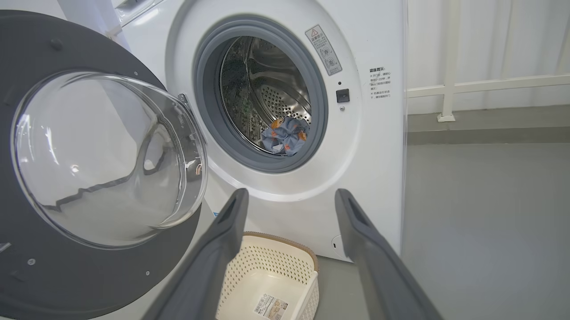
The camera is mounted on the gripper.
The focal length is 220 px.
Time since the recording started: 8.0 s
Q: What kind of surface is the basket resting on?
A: A plain grey floor
Q: How much distance separates the camera from the spot at (111, 250)? Reply in plain English.
A: The distance between the lens and the spot at (111, 250) is 11.6 inches.
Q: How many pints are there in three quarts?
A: There are six pints in three quarts.
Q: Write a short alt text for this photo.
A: A gripper faces an open front-loading washing machine with some fabric inside and a cream basket below.
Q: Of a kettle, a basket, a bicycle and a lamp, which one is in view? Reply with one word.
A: Basket
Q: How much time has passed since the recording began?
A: 8.0 s
